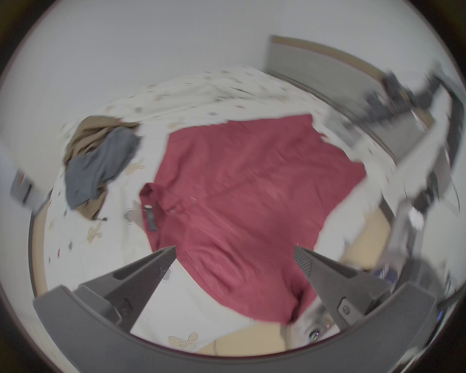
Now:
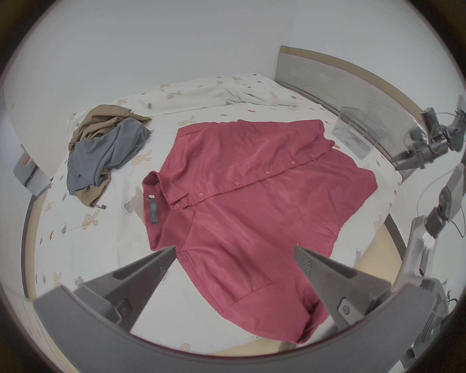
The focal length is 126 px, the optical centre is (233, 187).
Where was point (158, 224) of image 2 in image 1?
[157, 231]
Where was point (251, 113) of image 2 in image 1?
[240, 109]
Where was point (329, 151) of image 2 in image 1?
[318, 145]
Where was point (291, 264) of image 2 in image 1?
[278, 258]
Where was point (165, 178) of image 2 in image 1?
[159, 187]
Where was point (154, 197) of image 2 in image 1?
[151, 206]
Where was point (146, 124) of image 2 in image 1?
[135, 131]
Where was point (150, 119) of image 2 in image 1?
[139, 124]
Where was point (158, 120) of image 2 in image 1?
[147, 125]
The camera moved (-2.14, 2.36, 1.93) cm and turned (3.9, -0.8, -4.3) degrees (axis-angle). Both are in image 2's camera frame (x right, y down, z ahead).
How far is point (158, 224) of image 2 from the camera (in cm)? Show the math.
In image 1: (157, 231)
Lens distortion: too large to triangulate
Depth ≈ 20.8 cm
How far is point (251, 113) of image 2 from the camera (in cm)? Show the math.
In image 1: (240, 109)
Lens distortion: too large to triangulate
Depth ≈ 54.8 cm
